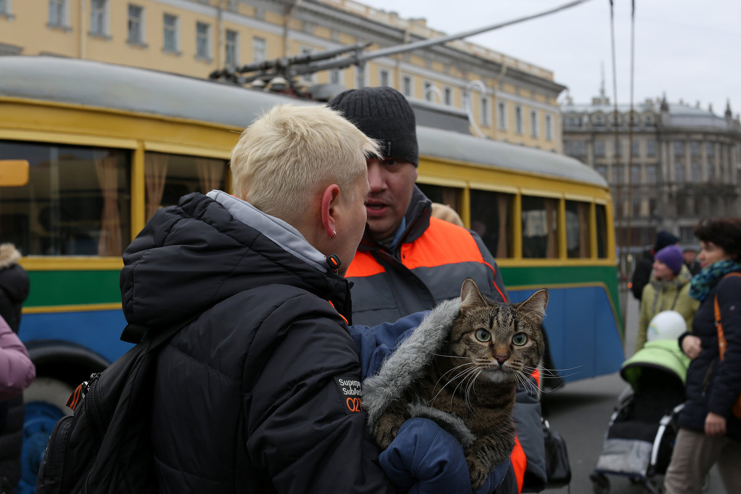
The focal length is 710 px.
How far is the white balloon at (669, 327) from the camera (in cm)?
652.7
